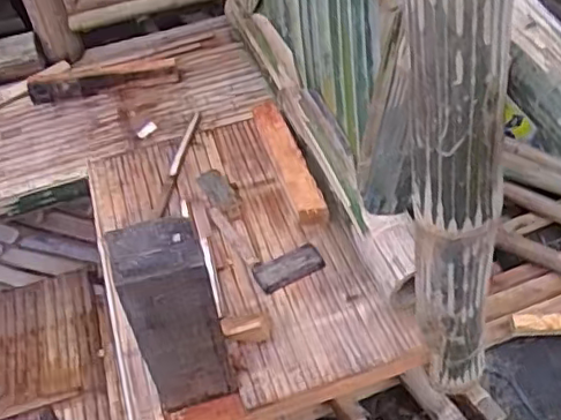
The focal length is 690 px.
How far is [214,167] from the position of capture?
4.535 ft

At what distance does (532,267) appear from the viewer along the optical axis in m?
1.999

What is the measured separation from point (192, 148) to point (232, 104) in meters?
0.150

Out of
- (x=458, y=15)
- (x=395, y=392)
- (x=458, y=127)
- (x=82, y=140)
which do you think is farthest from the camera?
(x=395, y=392)

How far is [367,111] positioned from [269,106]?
0.392 m

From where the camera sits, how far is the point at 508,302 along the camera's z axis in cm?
198.4

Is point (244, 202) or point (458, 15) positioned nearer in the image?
point (458, 15)

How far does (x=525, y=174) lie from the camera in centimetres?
221.0

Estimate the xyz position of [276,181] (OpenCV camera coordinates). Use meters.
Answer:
(-0.008, -0.054, 1.304)

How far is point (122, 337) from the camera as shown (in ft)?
3.554

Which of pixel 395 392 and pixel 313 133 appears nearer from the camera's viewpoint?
pixel 313 133

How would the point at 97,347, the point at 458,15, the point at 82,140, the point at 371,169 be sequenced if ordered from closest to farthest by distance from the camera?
the point at 458,15 → the point at 371,169 → the point at 82,140 → the point at 97,347

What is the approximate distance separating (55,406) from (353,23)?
1.066 m

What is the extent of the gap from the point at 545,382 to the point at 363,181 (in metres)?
1.029

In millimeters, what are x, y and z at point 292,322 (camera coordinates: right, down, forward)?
(19, 175, 1090)

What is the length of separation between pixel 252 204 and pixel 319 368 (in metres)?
0.367

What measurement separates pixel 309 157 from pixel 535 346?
0.982 meters

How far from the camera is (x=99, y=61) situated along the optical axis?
67.61 inches

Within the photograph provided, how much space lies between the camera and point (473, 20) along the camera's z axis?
0.614 metres

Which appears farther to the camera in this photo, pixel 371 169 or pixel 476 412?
pixel 476 412

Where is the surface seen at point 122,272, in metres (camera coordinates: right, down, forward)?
(-0.185, 0.073, 0.820)

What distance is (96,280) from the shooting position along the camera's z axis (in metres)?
1.808

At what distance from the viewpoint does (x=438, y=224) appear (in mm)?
825
